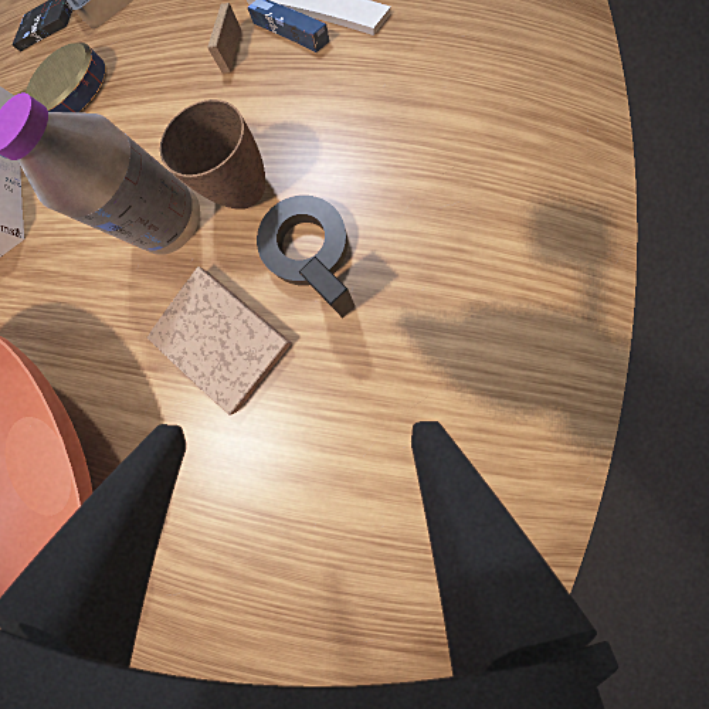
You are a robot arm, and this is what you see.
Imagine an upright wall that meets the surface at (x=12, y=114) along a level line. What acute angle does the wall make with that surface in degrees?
90 deg
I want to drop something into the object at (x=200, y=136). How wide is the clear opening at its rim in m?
0.050 m
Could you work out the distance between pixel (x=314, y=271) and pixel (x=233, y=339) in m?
0.090 m
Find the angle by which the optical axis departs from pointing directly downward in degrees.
3 deg
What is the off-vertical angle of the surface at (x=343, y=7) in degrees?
90 deg
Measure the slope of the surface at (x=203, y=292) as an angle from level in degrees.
0 deg
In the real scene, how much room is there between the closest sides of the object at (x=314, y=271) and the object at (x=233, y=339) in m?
0.036 m
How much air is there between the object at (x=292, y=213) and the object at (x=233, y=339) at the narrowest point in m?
0.029 m
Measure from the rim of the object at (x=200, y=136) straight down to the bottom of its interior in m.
0.080 m
